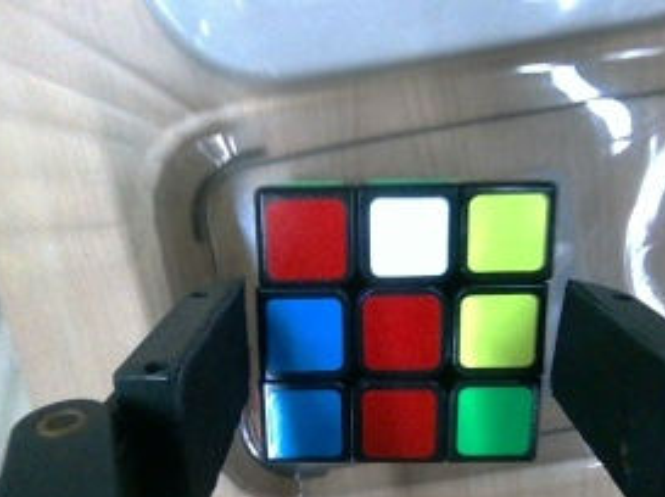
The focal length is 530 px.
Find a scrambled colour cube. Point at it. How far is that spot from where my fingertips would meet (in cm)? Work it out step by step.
Where the fingertips would meet: pixel (391, 322), depth: about 11.2 cm
Scrambled colour cube: pixel (400, 325), depth: about 8.6 cm
Ahead = object depth - fingertip depth = 8.6 - 11.2 = -2.6 cm
Right of the fingertips: about -0.1 cm
Down from the fingertips: about -0.1 cm
Straight-line distance = sqrt(ahead^2 + right^2 + down^2) = sqrt((-2.6)^2 + (-0.1)^2 + (-0.1)^2) = 2.6 cm
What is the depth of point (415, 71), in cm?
14.7
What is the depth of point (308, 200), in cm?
8.3
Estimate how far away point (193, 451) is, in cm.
7.4
